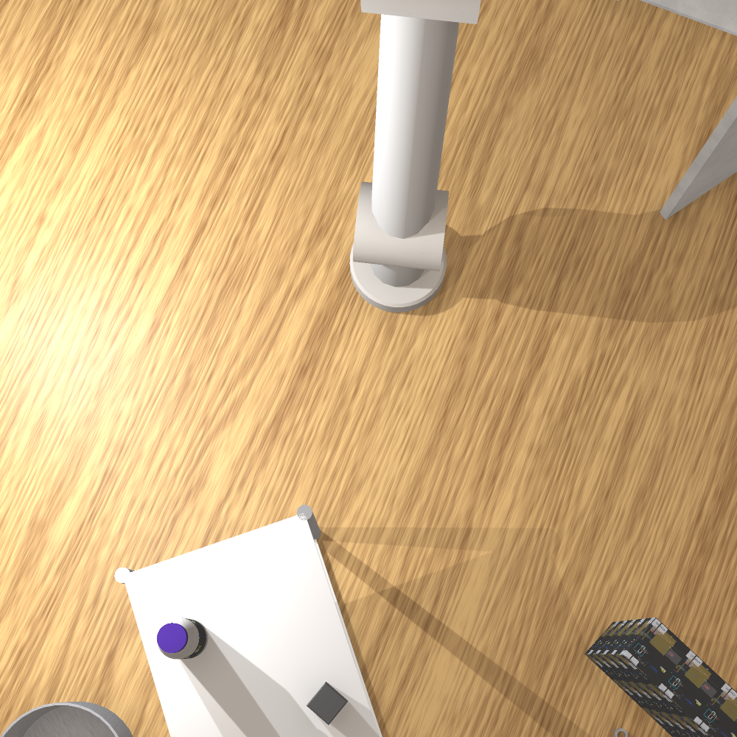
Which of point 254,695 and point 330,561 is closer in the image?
point 254,695

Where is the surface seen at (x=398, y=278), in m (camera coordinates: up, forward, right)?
(0.122, 1.657, 0.040)

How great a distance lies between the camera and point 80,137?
5.849 ft

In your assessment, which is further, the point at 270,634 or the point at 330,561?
the point at 330,561

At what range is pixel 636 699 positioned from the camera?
157.6cm

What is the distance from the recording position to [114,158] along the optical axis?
1776 millimetres

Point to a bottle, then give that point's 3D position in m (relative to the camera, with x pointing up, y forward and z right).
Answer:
[182, 638], at (-0.274, 1.246, -0.189)

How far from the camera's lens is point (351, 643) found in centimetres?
161.0

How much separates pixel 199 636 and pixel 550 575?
0.55 metres

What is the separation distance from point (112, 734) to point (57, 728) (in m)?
0.07

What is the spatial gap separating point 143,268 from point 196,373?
0.563 ft

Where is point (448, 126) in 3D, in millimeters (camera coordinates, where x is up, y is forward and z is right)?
(352, 1787, 116)

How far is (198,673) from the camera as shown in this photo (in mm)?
1358

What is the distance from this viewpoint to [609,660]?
1.49 metres

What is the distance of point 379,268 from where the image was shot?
1649mm

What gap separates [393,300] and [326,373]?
5.41 inches

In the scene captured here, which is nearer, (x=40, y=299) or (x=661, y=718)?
(x=661, y=718)

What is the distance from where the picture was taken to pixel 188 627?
127.3 cm
